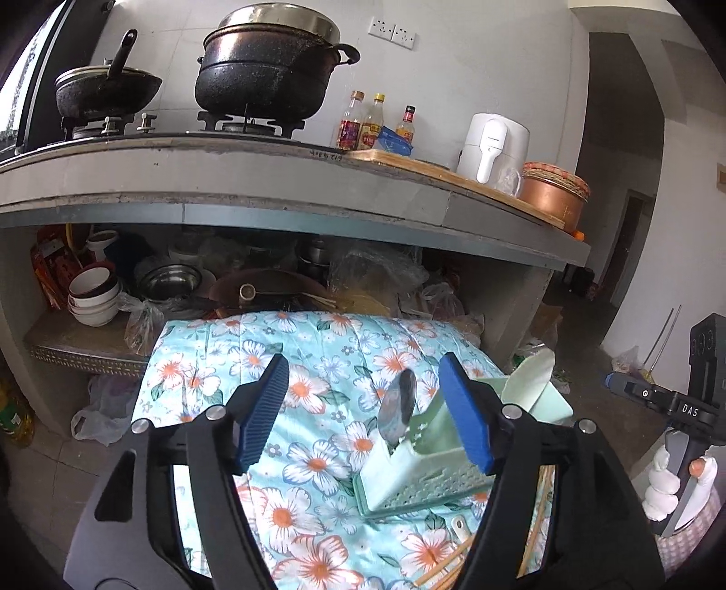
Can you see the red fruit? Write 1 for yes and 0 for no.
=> 0
Find the floral cloth. Give the pixel, then the depth in centimeters.
=> <318, 454>, 25.7 cm
What is the range offset of point <333, 322> behind point <223, 343>? Answer in centimeters.
=> 8.6
